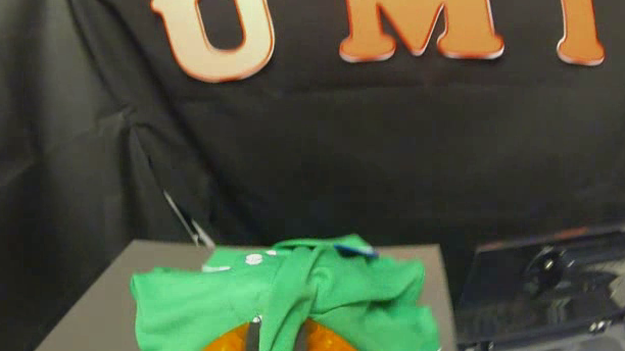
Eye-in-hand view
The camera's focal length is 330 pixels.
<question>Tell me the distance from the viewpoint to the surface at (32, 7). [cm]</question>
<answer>54.9cm.</answer>
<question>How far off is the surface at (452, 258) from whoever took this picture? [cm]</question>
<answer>97.0cm.</answer>
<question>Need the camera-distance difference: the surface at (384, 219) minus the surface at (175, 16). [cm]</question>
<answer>20.6cm.</answer>
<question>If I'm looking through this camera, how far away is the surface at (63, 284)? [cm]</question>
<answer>72.3cm.</answer>
